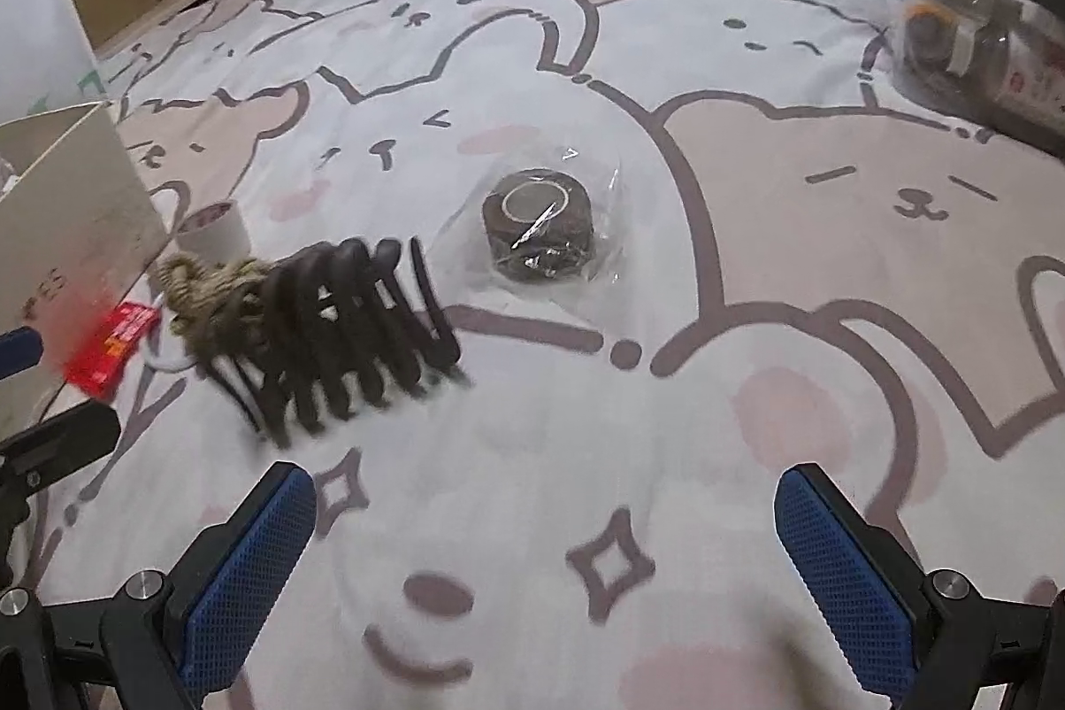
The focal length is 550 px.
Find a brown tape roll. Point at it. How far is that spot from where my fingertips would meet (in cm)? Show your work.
Where the fingertips would meet: at (552, 461), depth ≈ 12.9 cm
Brown tape roll: at (535, 211), depth ≈ 23.1 cm
Ahead = object depth - fingertip depth = 23.1 - 12.9 = 10.2 cm
Right of the fingertips ≈ -0.7 cm
Down from the fingertips ≈ -7.9 cm
Distance = √(ahead² + right² + down²) = √(10.2² + (-0.7)² + (-7.9)²) = 12.9 cm
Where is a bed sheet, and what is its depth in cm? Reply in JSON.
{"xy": [545, 626], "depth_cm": 14.5}
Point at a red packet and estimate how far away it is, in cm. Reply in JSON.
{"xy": [98, 366], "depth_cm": 23.3}
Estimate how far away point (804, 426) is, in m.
0.176
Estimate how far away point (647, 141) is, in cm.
29.7
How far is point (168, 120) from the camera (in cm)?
43.1
